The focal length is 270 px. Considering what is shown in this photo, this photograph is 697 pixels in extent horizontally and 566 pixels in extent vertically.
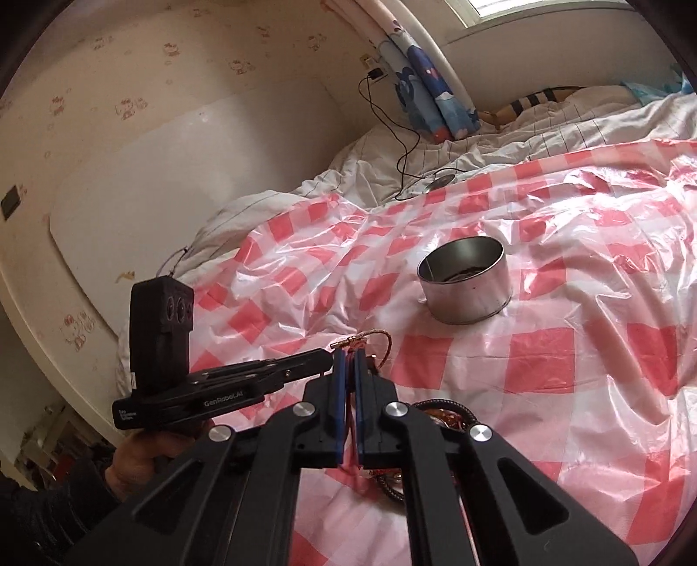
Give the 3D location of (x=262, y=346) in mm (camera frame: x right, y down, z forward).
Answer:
(-140, 86, 407)

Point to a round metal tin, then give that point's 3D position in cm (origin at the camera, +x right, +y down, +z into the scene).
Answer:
[466,296], at (10.7, 0.4, 23.0)

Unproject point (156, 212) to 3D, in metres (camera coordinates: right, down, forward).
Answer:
(-0.598, -0.246, 0.642)

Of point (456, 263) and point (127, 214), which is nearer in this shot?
point (456, 263)

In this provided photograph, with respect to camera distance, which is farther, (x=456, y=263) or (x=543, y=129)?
(x=543, y=129)

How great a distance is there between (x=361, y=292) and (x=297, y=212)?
0.28 meters

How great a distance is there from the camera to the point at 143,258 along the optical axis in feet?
2.03

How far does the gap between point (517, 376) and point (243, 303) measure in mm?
389

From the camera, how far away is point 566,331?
16.0cm

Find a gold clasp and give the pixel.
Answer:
(352, 339)

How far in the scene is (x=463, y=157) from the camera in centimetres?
65.1

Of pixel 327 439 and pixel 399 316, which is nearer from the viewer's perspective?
pixel 327 439

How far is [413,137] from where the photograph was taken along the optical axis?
81.8 cm

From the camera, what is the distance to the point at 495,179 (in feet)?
1.45

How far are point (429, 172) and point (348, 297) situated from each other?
0.56 m

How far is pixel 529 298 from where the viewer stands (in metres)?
0.22

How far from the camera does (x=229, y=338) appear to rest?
388 millimetres

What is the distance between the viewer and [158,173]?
63.1 centimetres

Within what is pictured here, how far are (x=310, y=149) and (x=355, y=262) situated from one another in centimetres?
78.8
